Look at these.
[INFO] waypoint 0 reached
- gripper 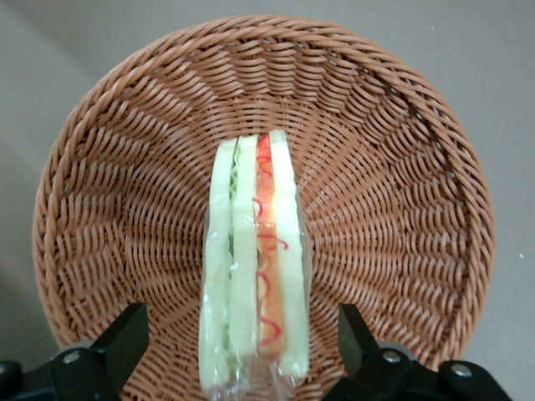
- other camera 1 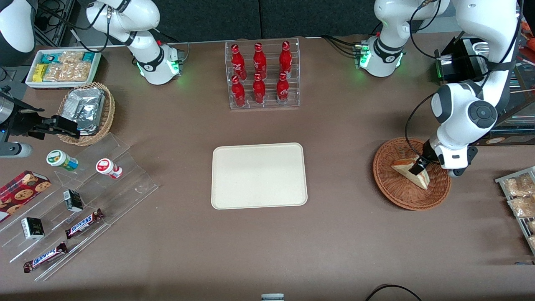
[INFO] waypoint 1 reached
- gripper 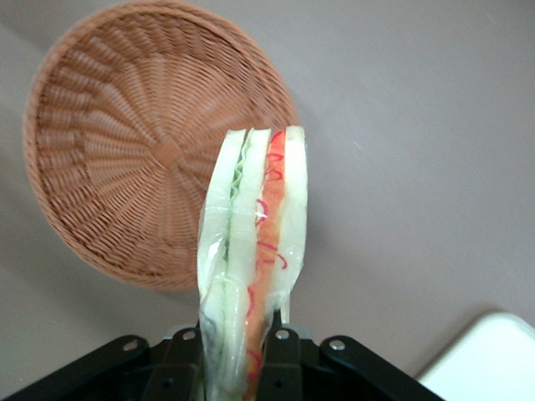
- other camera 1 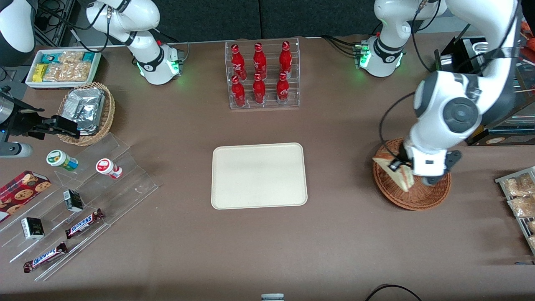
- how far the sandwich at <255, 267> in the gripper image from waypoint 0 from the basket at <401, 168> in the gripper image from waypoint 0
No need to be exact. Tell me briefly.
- The distance is about 139 mm.
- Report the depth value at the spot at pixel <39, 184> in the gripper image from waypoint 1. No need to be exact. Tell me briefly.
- Somewhere near 349 mm.
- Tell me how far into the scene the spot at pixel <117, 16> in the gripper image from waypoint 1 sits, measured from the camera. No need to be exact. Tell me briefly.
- I'd say 311 mm.
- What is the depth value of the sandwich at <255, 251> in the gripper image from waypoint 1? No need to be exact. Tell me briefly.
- Maybe 146 mm.
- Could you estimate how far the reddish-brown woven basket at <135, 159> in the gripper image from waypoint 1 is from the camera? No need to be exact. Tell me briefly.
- Looks like 378 mm.
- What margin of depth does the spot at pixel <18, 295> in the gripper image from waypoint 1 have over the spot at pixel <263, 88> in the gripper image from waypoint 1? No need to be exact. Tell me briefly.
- 122 mm behind.
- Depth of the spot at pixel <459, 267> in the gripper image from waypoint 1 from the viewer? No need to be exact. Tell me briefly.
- It's roughly 378 mm from the lens.
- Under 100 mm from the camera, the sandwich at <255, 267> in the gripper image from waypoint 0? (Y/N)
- N.
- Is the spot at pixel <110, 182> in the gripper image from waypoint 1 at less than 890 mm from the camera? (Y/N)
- Y.
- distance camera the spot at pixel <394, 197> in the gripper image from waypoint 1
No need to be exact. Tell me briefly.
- Its depth is about 371 mm.
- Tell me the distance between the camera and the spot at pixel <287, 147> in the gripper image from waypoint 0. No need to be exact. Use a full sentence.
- The spot at pixel <287, 147> in the gripper image from waypoint 0 sits about 207 mm away.
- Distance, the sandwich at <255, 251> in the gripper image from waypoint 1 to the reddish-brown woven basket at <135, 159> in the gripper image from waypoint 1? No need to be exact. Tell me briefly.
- About 287 mm apart.
